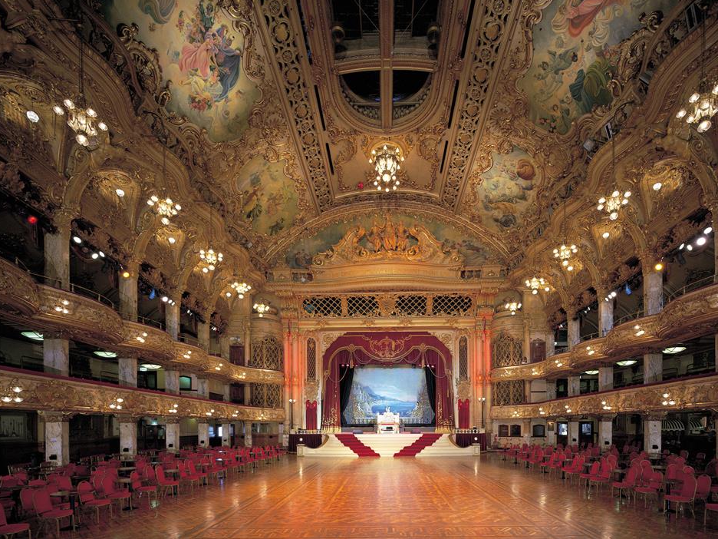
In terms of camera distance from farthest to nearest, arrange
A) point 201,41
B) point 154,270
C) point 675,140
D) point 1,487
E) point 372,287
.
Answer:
point 372,287
point 154,270
point 201,41
point 675,140
point 1,487

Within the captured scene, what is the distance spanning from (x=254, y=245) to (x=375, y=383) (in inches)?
460

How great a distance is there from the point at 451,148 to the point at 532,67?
6.08 metres

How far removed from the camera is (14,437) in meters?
20.3

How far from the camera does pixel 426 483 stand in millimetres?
15412

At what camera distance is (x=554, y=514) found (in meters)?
10.6

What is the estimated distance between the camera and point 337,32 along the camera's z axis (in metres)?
18.7

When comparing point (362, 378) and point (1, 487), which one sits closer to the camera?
point (1, 487)

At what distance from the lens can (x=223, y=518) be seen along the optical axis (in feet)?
35.0

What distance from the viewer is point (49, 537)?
9.42 m

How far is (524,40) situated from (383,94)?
5.61 meters

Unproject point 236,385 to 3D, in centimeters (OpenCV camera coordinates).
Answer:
(-666, 635, 3147)

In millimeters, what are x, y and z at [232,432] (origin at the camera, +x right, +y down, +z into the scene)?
(-6408, 8263, 29206)

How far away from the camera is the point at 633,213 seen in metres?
17.5

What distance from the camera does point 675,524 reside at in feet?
31.2

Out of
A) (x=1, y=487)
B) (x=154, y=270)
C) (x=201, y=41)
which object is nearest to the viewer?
(x=1, y=487)

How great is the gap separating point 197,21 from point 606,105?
12.0m

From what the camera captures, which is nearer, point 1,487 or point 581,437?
point 1,487

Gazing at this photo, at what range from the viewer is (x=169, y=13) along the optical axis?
15.0 metres

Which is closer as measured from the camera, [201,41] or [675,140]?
[675,140]

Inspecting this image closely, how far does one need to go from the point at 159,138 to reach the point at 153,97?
1.18m

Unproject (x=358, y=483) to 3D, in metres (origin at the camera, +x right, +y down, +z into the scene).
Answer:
(0.00, 5.83, 15.53)

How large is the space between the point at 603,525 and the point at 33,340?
20451mm
